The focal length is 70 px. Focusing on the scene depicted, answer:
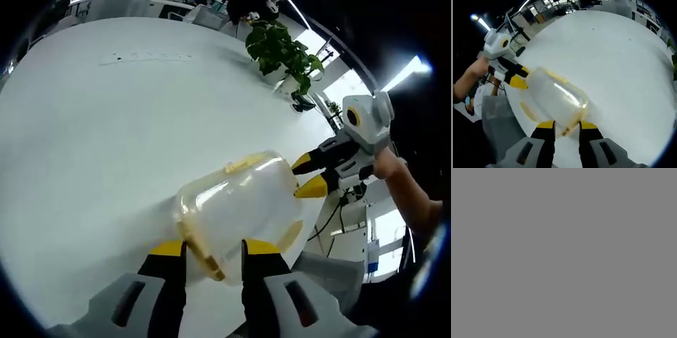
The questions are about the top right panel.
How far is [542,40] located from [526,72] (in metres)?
0.348

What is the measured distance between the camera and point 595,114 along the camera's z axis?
0.178 m

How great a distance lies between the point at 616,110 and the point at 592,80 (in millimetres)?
114

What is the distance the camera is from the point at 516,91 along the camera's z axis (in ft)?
1.029

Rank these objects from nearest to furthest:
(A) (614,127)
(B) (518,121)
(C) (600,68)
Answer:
1. (A) (614,127)
2. (C) (600,68)
3. (B) (518,121)

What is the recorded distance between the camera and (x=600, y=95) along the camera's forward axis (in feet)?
0.623

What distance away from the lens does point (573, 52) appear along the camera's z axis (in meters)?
0.278

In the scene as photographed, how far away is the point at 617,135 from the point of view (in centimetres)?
13.2

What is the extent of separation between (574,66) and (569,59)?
0.142 ft

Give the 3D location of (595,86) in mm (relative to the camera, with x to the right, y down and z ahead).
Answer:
(84, -2, 205)

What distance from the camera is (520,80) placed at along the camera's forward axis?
15.7 centimetres

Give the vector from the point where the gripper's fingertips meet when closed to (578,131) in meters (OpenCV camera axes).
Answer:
(0.023, 0.069, 0.047)

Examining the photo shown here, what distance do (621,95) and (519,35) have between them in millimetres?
1111

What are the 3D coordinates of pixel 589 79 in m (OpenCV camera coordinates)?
(0.070, -0.023, 0.218)

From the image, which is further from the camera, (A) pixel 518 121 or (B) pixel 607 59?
(A) pixel 518 121

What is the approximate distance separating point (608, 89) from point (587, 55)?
14.5 cm

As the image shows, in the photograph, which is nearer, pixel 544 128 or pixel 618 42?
pixel 544 128

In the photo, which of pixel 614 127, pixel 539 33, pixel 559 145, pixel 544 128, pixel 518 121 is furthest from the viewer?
pixel 539 33

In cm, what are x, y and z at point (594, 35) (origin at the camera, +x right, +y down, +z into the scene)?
(13.6, -24.9, 28.4)

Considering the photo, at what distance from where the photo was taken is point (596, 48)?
250mm

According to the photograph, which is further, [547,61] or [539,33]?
[539,33]

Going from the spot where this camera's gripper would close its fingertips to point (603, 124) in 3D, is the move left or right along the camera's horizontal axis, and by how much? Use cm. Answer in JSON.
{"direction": "right", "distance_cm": 8.8}

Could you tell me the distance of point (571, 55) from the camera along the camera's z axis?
0.905 ft

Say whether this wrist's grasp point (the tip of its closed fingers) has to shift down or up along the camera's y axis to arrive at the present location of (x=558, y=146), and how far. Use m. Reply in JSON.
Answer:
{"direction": "down", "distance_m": 0.128}

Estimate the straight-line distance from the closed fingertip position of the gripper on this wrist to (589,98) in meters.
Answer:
0.091

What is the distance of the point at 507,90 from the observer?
351mm

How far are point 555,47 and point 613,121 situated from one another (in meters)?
0.385
